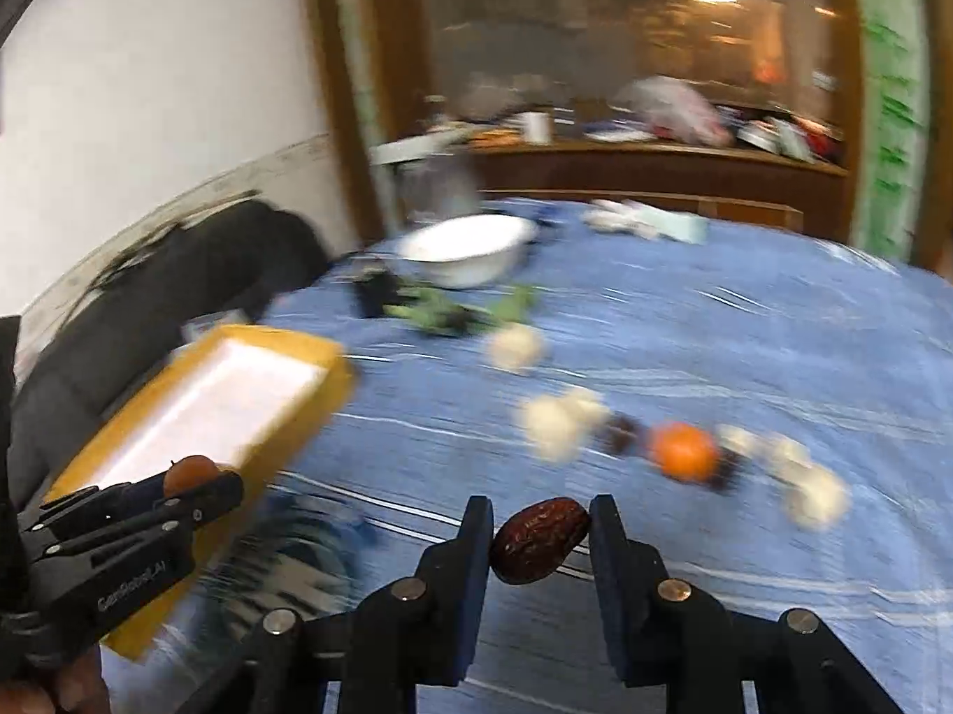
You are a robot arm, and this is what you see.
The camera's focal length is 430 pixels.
Prompt: Were the yellow box seen at [299, 421] exchanged with an item placed at the very middle of the picture, in which direction, left or right, would the item be carried?
Response: Left

Prompt: Which thirds line would the blue checked cloth seen at [882, 396] have to cross the centre of the frame to reach: left or right?
Response: Left

